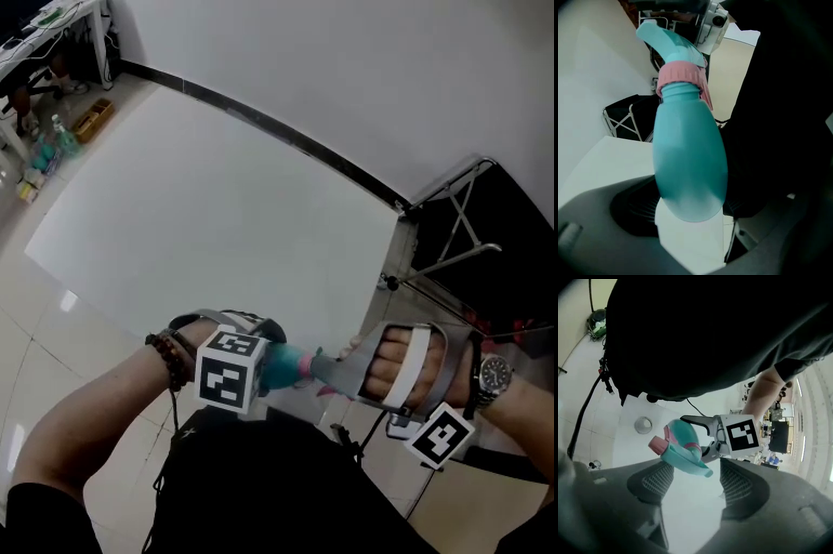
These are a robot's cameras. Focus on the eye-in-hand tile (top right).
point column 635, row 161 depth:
229 millimeters
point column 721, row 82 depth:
1149 millimeters
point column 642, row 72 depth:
1230 millimeters
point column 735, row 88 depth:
1154 millimeters
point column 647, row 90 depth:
1628 millimeters
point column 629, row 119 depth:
749 millimeters
